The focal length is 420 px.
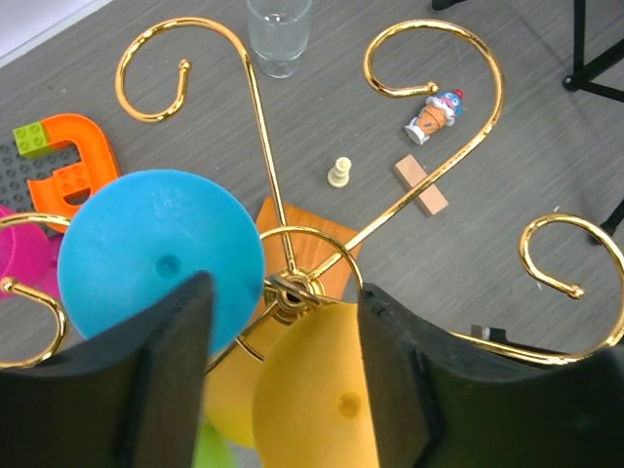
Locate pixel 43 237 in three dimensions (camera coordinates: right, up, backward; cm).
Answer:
(-24.5, -0.3, -37.1)

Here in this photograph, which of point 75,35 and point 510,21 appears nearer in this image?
point 75,35

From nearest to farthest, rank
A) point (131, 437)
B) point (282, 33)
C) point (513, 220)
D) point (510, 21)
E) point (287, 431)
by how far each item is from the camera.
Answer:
1. point (131, 437)
2. point (287, 431)
3. point (282, 33)
4. point (513, 220)
5. point (510, 21)

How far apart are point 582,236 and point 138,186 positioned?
53.7 cm

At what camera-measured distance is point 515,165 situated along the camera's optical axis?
531 millimetres

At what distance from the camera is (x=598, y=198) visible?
53.1 centimetres

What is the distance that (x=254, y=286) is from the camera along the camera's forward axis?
16.0 cm

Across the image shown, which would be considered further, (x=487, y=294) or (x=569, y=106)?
(x=569, y=106)

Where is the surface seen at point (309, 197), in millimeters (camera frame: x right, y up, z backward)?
(-3, 44, -506)

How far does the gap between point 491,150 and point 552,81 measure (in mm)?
130

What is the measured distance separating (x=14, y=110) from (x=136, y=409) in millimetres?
573

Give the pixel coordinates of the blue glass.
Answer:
(160, 253)

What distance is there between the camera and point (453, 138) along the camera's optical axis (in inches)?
20.91

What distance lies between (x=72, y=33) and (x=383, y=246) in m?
0.475

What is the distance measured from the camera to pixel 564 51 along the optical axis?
563mm

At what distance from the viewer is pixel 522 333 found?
1.628ft

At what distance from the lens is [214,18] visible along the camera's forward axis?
538 mm

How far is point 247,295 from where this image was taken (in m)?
0.159
